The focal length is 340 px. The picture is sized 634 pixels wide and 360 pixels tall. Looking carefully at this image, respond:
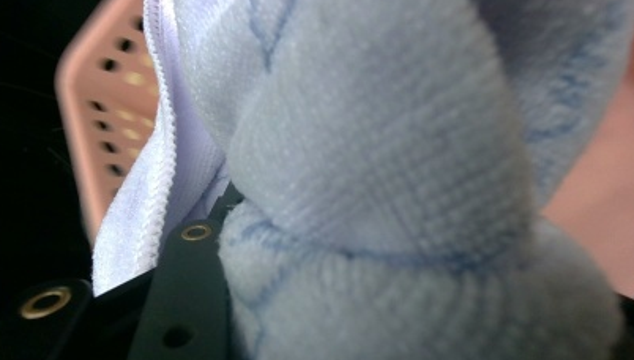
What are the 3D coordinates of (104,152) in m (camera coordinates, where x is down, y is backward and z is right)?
(-0.014, -0.166, -0.105)

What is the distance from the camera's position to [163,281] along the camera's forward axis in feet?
0.235

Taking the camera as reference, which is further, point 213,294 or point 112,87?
point 112,87

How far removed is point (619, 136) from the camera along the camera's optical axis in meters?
0.133

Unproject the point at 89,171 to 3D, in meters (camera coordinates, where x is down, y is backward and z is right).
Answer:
(-0.004, -0.152, -0.103)

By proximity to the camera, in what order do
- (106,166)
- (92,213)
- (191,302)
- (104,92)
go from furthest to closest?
(104,92)
(106,166)
(92,213)
(191,302)

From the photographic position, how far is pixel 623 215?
0.438ft

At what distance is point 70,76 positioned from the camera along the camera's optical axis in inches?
6.94

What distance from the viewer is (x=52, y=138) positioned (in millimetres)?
1024

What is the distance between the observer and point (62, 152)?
104.3 cm

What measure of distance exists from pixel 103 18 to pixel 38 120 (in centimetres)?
110.0

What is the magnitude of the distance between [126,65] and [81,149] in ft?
0.199

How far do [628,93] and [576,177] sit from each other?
0.116ft

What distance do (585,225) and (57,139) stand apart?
4.211ft

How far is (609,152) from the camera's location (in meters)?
0.134

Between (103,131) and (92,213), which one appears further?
(103,131)

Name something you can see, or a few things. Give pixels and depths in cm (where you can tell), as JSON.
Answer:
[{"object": "soft cloth", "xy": [387, 150]}, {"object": "basket wall", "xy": [101, 111], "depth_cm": 18.3}]

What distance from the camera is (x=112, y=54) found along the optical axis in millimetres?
183
